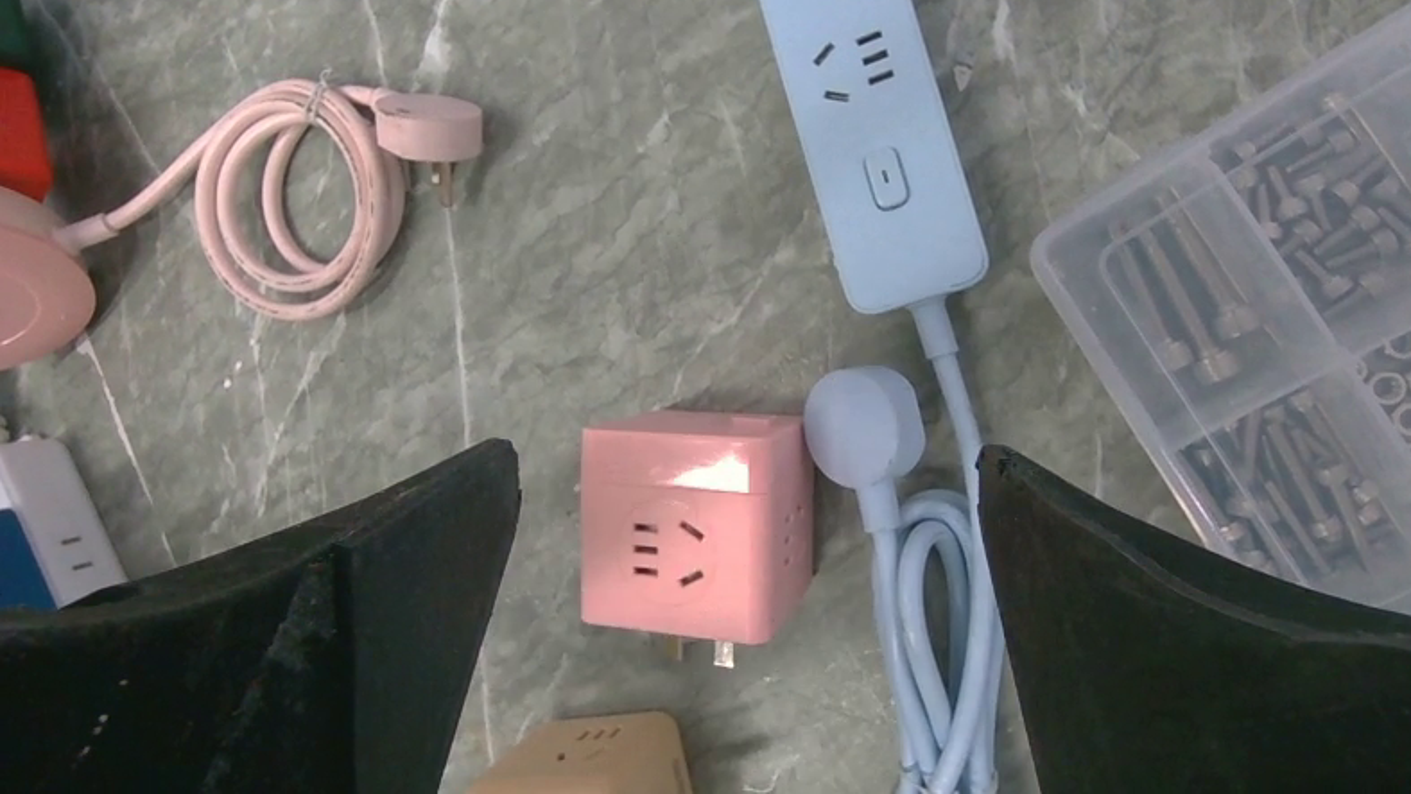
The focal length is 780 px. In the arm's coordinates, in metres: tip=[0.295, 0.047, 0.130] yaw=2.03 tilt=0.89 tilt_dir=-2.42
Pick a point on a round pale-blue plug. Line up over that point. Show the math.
Round pale-blue plug: pixel (863, 427)
Going straight down, the gripper lands at: (843, 419)
Gap right in the picture ≈ 0.005 m
Gap up in the picture ≈ -0.003 m
Picture right, in the arm's axes = (cos(yaw), sin(yaw)) = (cos(2.03), sin(2.03)) = (-0.443, 0.896)
Picture up, in the arm's axes = (-sin(yaw), cos(yaw)) = (-0.896, -0.443)
Move = gap right * picture right + gap up * picture up = 0.005 * (-0.443, 0.896) + (-0.003) * (-0.896, -0.443) = (0.000, 0.006) m
Goal = tip + move = (0.295, 0.047) + (0.000, 0.006) = (0.295, 0.053) m
Length of the move = sqrt(0.000^2 + 0.006^2) = 0.006 m
Lined up before moving (within 0.02 m)? 0.006 < 0.02, so yes
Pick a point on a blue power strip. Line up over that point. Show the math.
Blue power strip: pixel (861, 97)
Going straight down, the gripper lands at: (843, 419)
Gap right in the picture ≈ 0.003 m
Gap up in the picture ≈ 0.097 m
Picture right, in the arm's axes = (cos(yaw), sin(yaw)) = (cos(2.03), sin(2.03)) = (-0.443, 0.896)
Picture up, in the arm's axes = (-sin(yaw), cos(yaw)) = (-0.896, -0.443)
Move = gap right * picture right + gap up * picture up = 0.003 * (-0.443, 0.896) + 0.097 * (-0.896, -0.443) = (-0.088, -0.040) m
Goal = tip + move = (0.295, 0.047) + (-0.088, -0.040) = (0.207, 0.007) m
Length of the move = sqrt((-0.088)^2 + (-0.040)^2) = 0.097 m
Lined up before moving (within 0.02 m)? 0.097 >= 0.02, so no
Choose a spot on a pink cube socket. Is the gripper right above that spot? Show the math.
Pink cube socket: pixel (696, 517)
Going straight down, the gripper lands at: (843, 419)
Gap right in the picture ≈ -0.037 m
Gap up in the picture ≈ -0.027 m
Picture right, in the arm's axes = (cos(yaw), sin(yaw)) = (cos(2.03), sin(2.03)) = (-0.443, 0.896)
Picture up, in the arm's axes = (-sin(yaw), cos(yaw)) = (-0.896, -0.443)
Move = gap right * picture right + gap up * picture up = -0.037 * (-0.443, 0.896) + (-0.027) * (-0.896, -0.443) = (0.041, -0.021) m
Goal = tip + move = (0.295, 0.047) + (0.041, -0.021) = (0.336, 0.026) m
Length of the move = sqrt(0.041^2 + (-0.021)^2) = 0.046 m
Lined up (within 0.02 m)? 0.046 >= 0.02, so no
